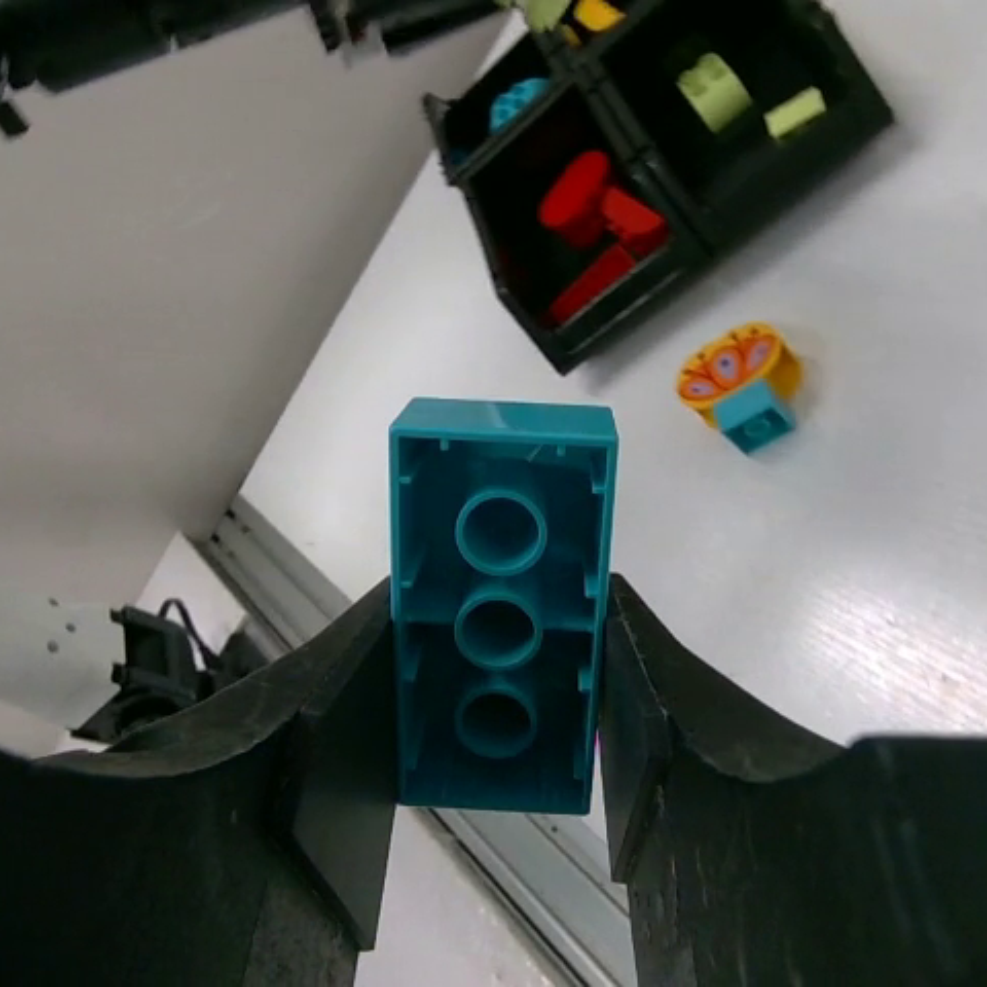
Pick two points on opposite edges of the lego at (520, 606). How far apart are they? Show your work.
Physical size ≈ 3.1 cm
Endpoints: (394, 601), (605, 610)
Apparent size = sqrt((605 - 394)^2 + (610 - 601)^2) = 211 px
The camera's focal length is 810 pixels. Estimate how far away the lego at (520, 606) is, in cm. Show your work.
Depth = focal length * physical size / apparent size = 810 * 3.1 / 211 = 11.9 cm
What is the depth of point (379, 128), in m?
0.824
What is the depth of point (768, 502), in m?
0.430
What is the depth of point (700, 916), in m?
0.064
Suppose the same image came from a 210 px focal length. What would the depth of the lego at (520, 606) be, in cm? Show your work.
Depth = focal length * physical size / apparent size = 210 * 3.1 / 211 = 3.1 cm
